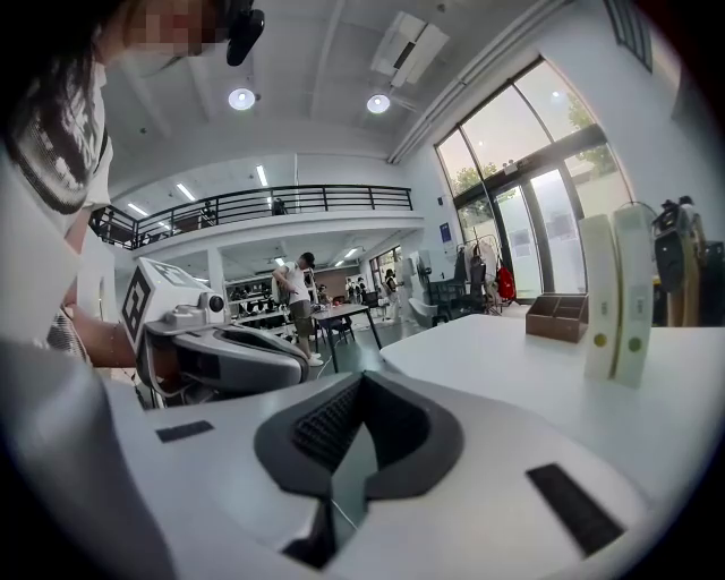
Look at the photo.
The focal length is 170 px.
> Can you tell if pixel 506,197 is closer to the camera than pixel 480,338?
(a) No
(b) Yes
(a) No
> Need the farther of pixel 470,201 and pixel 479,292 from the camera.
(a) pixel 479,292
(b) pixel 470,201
(b) pixel 470,201
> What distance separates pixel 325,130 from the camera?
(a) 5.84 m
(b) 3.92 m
(b) 3.92 m
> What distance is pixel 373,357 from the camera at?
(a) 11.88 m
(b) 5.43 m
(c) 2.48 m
(c) 2.48 m
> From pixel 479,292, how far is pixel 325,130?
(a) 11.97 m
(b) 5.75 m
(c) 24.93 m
(b) 5.75 m
